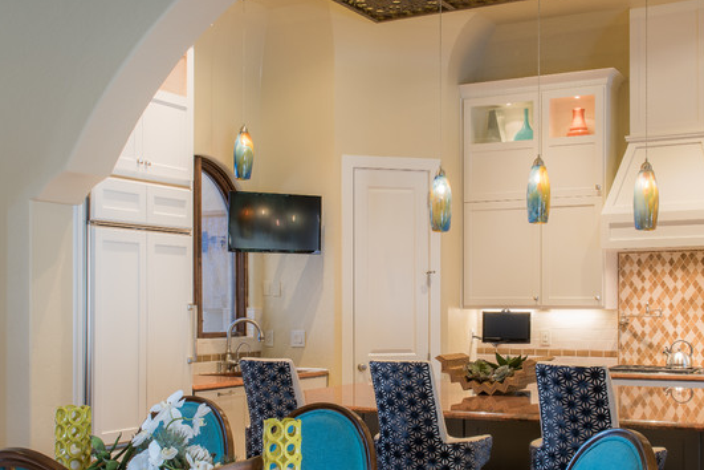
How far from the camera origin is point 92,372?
5021mm

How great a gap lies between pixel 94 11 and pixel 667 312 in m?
4.64

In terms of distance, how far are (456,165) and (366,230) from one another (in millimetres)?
919

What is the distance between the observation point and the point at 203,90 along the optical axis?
695 centimetres

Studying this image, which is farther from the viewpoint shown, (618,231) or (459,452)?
(618,231)

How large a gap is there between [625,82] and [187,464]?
569 centimetres

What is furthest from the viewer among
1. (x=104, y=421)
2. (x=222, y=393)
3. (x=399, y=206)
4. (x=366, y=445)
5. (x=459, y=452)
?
(x=399, y=206)

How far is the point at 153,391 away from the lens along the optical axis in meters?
5.44

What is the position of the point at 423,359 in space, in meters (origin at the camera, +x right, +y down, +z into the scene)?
(0.51, 0.89, 7.41)

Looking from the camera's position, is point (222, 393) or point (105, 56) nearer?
point (105, 56)

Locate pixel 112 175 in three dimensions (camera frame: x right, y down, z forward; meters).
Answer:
(-1.19, -0.29, 5.21)

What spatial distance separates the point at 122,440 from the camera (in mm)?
5145

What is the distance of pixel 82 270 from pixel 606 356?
400 centimetres

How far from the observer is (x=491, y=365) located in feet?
16.6

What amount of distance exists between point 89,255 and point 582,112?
12.7 feet

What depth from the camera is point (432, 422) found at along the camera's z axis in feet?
13.4

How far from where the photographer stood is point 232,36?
284 inches

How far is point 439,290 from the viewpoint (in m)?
7.42

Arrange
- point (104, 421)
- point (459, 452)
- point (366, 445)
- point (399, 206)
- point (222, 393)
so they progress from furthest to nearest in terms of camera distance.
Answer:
point (399, 206)
point (222, 393)
point (104, 421)
point (459, 452)
point (366, 445)

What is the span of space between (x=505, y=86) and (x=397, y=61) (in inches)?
31.9

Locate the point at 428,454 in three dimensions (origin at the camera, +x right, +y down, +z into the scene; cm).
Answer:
(31, 87, 408)

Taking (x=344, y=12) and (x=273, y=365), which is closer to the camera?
(x=273, y=365)

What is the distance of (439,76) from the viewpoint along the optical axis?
7.59 m
